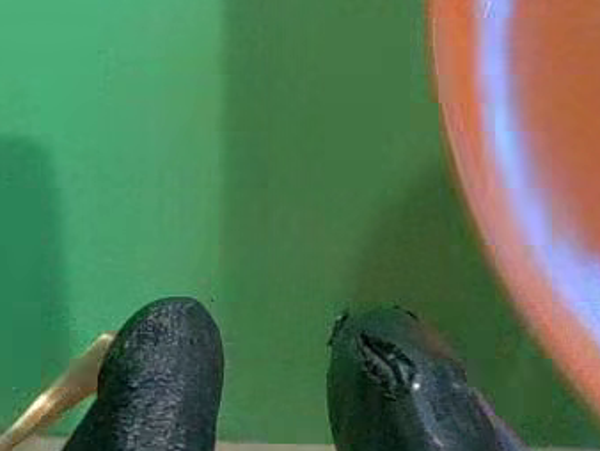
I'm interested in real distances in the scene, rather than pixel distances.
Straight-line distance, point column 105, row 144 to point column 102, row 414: 310 millimeters.
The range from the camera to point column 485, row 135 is 191 millimeters.
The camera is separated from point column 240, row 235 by 384 millimeters.
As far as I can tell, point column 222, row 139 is 367 millimeters from the camera.
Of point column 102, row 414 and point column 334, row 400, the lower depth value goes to point column 102, row 414.
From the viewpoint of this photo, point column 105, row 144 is 363 millimeters away.
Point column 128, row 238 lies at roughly 381 millimeters from the camera.
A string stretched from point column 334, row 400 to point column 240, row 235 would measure 294 millimeters.
